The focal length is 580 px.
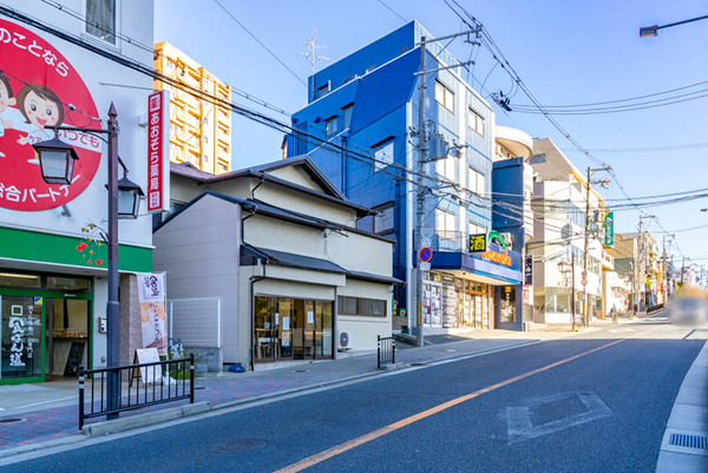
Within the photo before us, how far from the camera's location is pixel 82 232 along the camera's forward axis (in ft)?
46.1

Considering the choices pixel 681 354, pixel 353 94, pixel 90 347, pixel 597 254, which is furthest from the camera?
pixel 597 254

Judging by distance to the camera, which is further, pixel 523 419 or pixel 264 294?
pixel 264 294

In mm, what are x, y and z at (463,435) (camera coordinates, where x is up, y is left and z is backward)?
(-2787, -1526, -8094)

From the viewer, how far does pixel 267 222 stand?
62.4 ft

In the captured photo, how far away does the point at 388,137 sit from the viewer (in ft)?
104

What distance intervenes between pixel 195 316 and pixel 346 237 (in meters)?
7.93

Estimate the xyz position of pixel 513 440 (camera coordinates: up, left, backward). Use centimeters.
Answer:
(-276, -216, -782)

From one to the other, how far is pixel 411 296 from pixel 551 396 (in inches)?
728

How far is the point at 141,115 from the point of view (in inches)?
609

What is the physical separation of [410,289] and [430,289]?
7.45ft

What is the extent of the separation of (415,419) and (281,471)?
11.0 feet

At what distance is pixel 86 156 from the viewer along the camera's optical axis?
14312 mm

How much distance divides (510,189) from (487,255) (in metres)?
7.90

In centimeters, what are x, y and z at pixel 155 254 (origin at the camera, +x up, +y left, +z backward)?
(-60, 672, -1956)

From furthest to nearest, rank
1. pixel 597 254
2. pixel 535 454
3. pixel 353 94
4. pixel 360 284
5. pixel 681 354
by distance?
pixel 597 254
pixel 353 94
pixel 360 284
pixel 681 354
pixel 535 454

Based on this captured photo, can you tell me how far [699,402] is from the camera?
10.6m

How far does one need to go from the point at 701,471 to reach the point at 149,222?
13.6 metres

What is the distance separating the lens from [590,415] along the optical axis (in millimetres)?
9391

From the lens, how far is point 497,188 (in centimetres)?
4031

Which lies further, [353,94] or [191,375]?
[353,94]

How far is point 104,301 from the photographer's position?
15.8 meters
